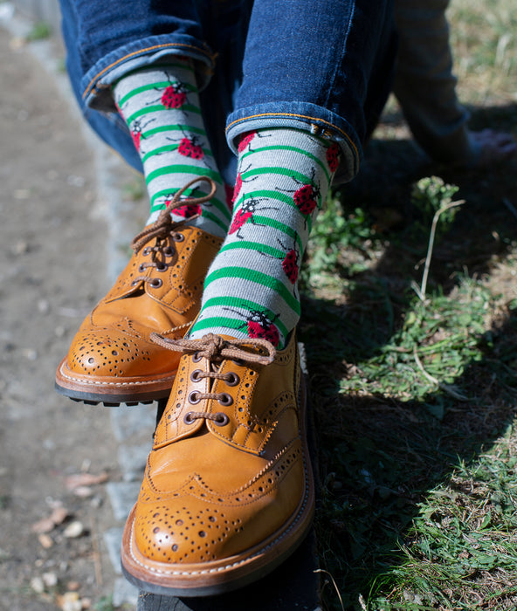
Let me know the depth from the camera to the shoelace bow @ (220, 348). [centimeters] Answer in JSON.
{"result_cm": 57.6}

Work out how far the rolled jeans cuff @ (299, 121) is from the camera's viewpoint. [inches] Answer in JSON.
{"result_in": 24.0}

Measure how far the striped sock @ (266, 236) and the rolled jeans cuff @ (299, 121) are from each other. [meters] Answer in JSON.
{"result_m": 0.084}

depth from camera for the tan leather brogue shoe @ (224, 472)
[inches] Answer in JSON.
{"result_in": 21.7}

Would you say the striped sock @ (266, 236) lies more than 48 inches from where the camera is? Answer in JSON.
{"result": false}

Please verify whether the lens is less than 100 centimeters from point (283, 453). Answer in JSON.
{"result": true}

